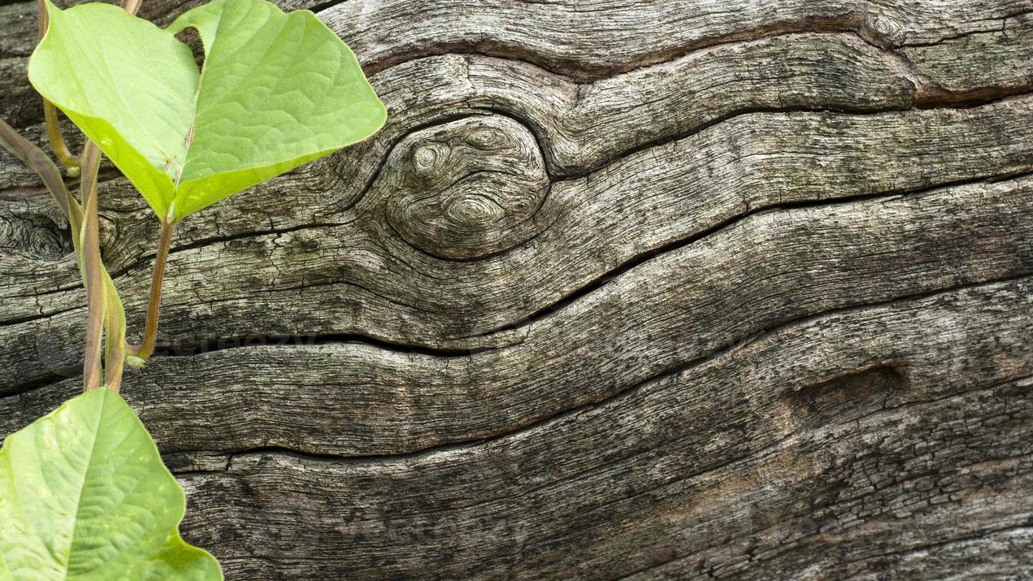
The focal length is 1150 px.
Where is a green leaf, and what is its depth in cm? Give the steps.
Position in the image: (210, 106)
Opposite edges: (32, 81), (384, 110)
Size in the image = √((384 - 32)² + (110 - 81)²) = 353 px
Actual size ≈ 6.6 cm
Distance from the camera = focal length × actual size / size in the image = 1150 × 6.6 / 353 = 21.5 cm
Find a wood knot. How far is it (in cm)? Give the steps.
Position in the image: (466, 187)
Opposite edges: (386, 210), (544, 165)
Size in the image = √((544 - 386)² + (210 - 165)²) = 164 px
Actual size ≈ 3.7 cm
Distance from the camera = focal length × actual size / size in the image = 1150 × 3.7 / 164 = 25.9 cm
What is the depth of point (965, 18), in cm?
27.9
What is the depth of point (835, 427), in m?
0.27
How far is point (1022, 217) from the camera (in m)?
0.27
